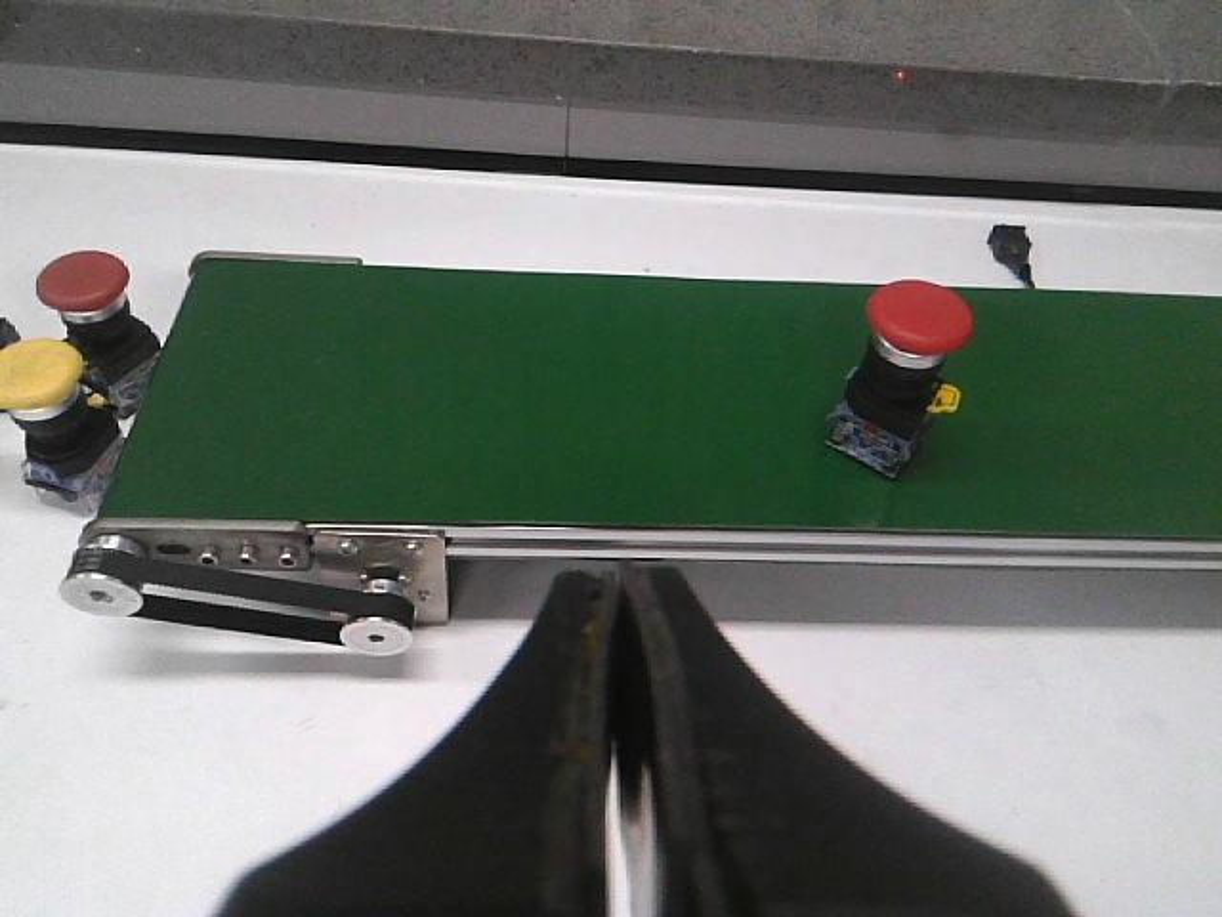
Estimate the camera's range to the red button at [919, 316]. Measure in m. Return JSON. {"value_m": 0.347}
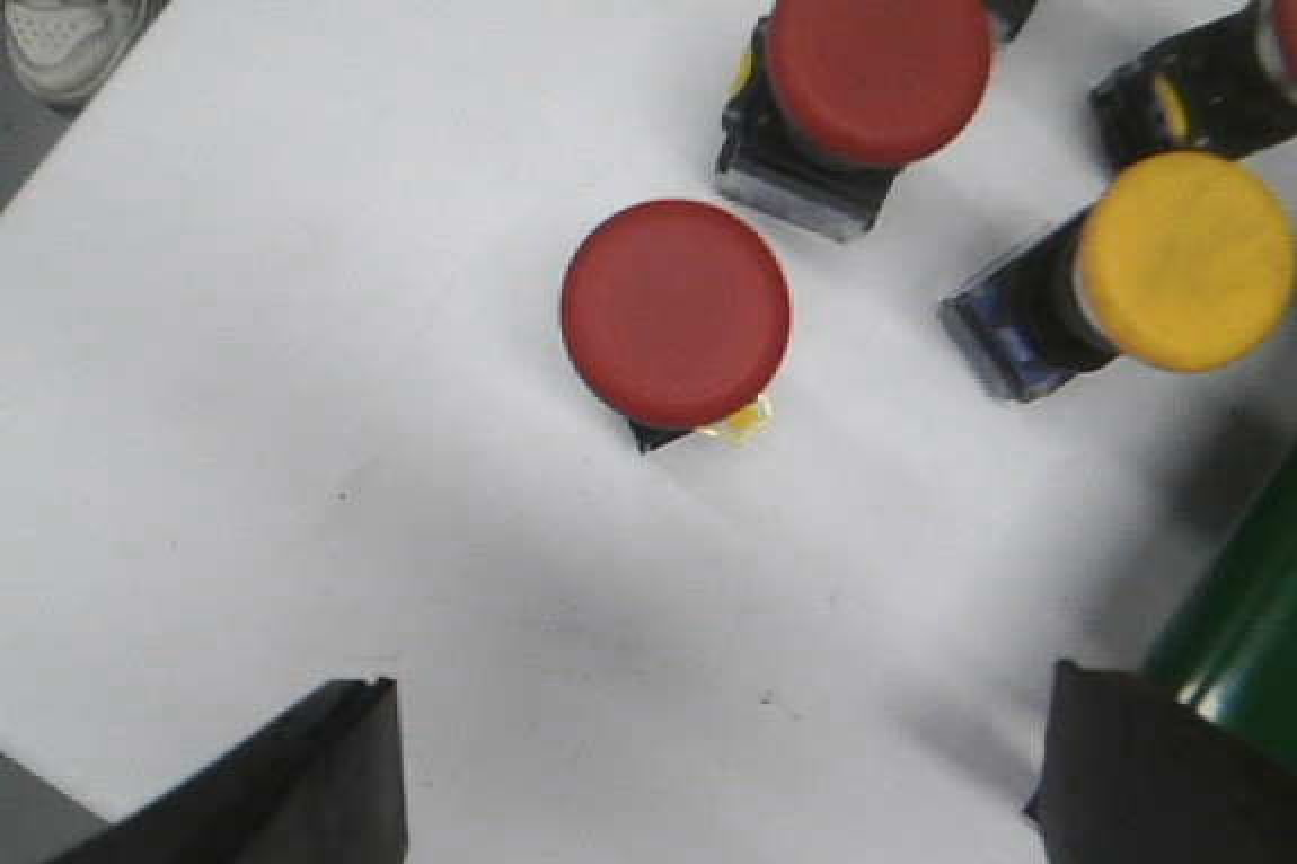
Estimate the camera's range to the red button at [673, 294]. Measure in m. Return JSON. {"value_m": 0.180}
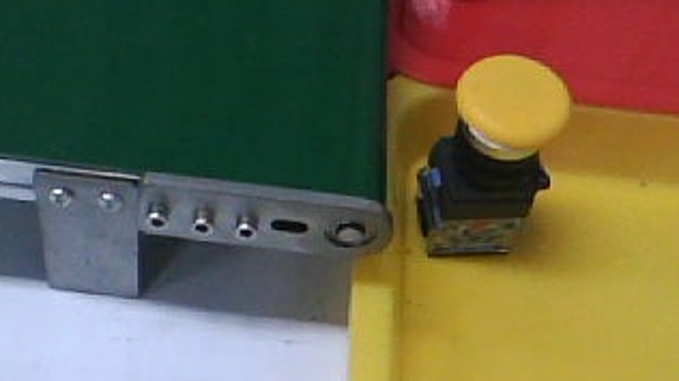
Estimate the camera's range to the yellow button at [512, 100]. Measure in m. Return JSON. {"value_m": 0.344}
